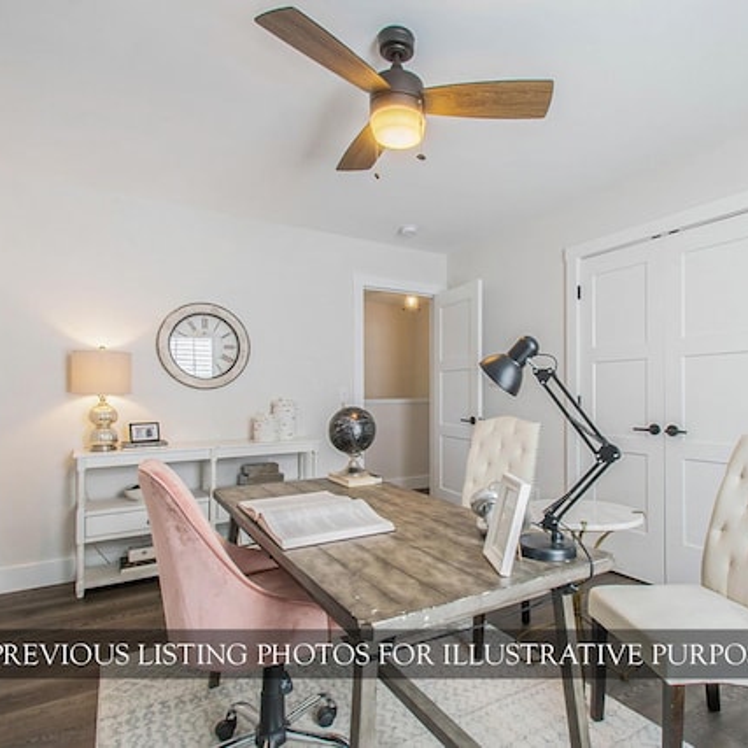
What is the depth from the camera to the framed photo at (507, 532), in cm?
126.2
